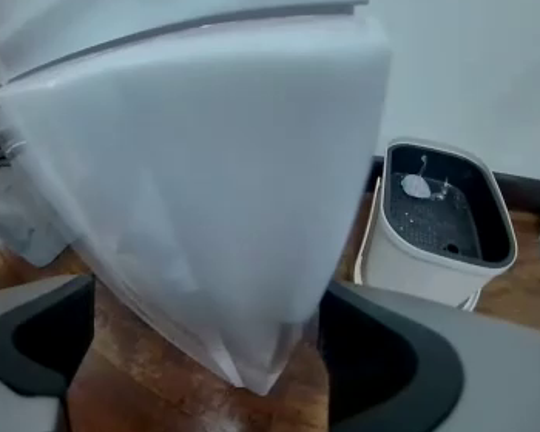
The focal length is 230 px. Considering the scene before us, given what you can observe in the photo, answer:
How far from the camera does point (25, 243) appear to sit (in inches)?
12.68

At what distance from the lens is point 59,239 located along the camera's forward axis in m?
0.393

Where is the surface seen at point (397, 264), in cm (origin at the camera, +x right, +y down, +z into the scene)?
(14.2, 5.6, 26.0)

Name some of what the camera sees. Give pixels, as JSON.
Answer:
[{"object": "small white bin", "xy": [434, 221]}]

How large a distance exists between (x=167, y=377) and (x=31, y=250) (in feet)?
1.284

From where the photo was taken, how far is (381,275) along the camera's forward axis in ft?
0.938

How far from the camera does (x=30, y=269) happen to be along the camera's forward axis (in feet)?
1.207

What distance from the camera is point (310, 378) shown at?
0.301 metres

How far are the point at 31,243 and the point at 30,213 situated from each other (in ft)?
0.249

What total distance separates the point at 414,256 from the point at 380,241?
40 mm

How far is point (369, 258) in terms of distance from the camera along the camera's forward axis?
29.6 cm

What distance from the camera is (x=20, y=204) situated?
0.919ft

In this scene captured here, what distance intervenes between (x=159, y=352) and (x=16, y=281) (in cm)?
41.2

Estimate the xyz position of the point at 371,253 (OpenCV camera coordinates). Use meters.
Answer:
(0.125, 0.048, 0.292)

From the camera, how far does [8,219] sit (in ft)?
0.888
